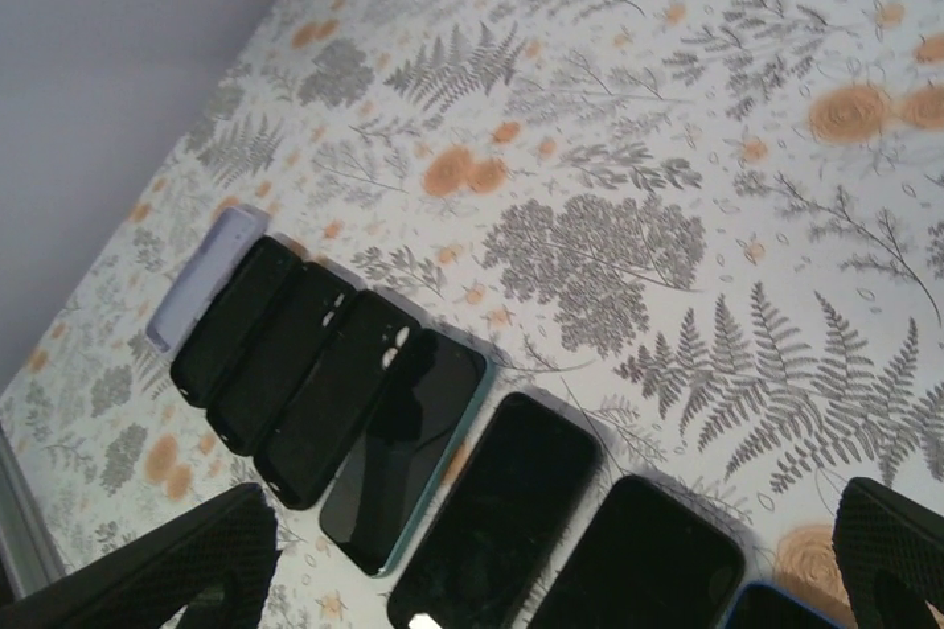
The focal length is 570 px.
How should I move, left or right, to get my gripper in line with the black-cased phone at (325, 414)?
left
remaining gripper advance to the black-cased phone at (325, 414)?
10.0 in
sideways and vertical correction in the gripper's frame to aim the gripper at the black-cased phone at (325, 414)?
left by 6.5 in; down by 6.3 in
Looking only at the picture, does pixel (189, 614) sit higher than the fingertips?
no
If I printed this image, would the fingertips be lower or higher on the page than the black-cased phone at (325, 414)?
lower
